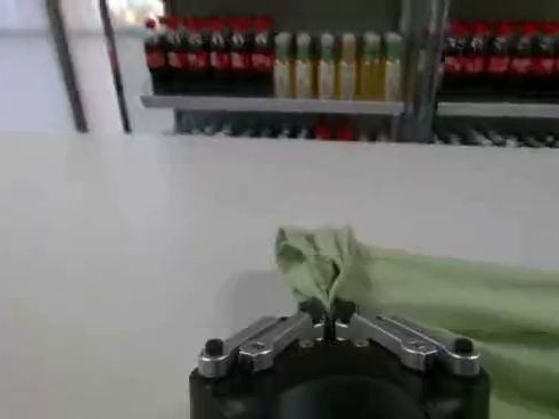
(1) Find the real distance, not the image one, between the spot at column 449, row 35 and the spot at column 469, row 166. Use a full sentence.
Solution: The vector from the spot at column 449, row 35 to the spot at column 469, row 166 has a length of 86.3 cm.
(2) Find the real distance, not the image one, between the spot at column 33, row 190 and the spot at column 442, row 309. Use a full sentence.
Solution: The vector from the spot at column 33, row 190 to the spot at column 442, row 309 has a length of 44.4 cm.
(3) Find the real distance, not the image one, between the spot at column 440, row 223 and the spot at column 276, row 59. Use a full sentence.
Solution: The vector from the spot at column 440, row 223 to the spot at column 276, row 59 has a length of 102.8 cm.
(4) Tell me the distance from the viewpoint to the spot at column 469, row 166. Use a full sentence.
Solution: The depth of the spot at column 469, row 166 is 48.9 cm.
(5) The spot at column 276, row 59 is how far from the camera? Use a full sentence.
Solution: The spot at column 276, row 59 has a depth from the camera of 123.6 cm.
